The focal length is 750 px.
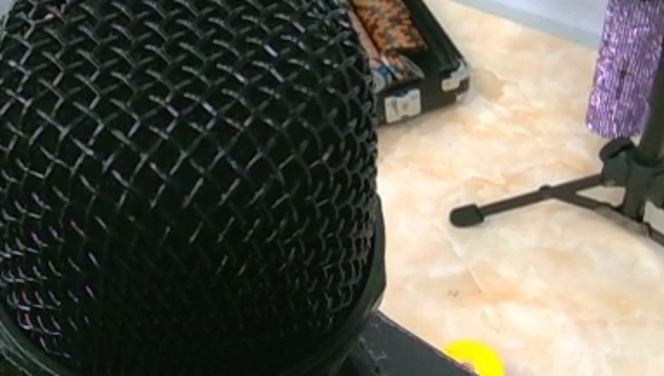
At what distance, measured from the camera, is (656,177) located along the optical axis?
0.485 metres

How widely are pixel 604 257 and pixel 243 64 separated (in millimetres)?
497

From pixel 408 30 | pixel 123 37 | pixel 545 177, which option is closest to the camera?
pixel 123 37

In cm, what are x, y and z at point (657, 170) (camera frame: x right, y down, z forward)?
(19.2, -1.1, 48.5)

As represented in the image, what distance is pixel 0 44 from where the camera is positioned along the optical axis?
75 millimetres

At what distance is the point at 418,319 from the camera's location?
1.688ft

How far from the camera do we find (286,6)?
79mm

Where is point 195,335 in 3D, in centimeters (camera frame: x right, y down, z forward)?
(-1.5, 1.6, 7.9)

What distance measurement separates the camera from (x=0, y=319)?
3.31 inches

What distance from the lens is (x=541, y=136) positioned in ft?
1.984

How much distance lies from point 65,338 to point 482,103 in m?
0.578

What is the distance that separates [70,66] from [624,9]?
46.3 cm

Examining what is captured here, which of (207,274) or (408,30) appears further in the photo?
(408,30)

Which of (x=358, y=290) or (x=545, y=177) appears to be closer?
(x=358, y=290)

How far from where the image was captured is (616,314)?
0.505 meters

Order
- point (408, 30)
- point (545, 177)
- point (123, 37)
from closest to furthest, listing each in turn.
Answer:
point (123, 37) < point (545, 177) < point (408, 30)

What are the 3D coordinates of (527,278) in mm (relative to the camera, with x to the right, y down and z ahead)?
(127, 60, 527)

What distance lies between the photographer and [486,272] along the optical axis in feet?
1.745

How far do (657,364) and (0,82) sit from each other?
48.0 centimetres

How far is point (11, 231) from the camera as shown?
0.078 m

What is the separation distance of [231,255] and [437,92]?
1.794 ft
